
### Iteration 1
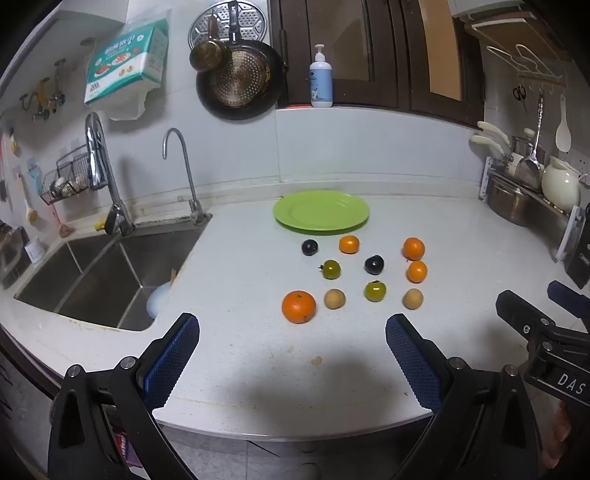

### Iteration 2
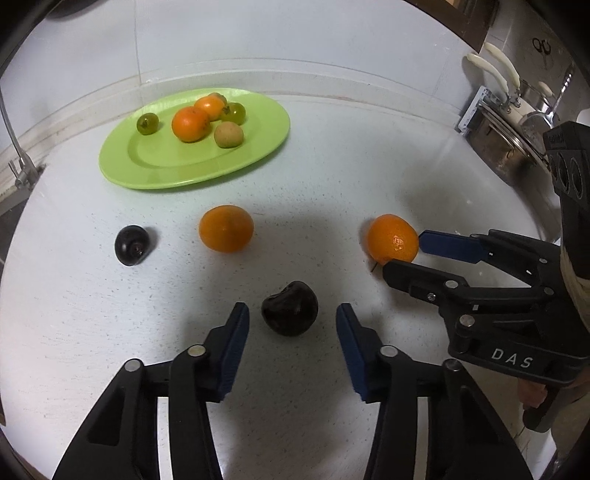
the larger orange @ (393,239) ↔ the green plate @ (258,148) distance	14.1 cm
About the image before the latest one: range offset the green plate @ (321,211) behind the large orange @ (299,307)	27.0 cm
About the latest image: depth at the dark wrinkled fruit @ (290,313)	11.3 cm
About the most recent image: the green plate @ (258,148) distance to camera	19.2 cm
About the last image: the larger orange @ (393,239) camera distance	13.9 cm
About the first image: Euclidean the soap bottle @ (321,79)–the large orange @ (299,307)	54.8 cm
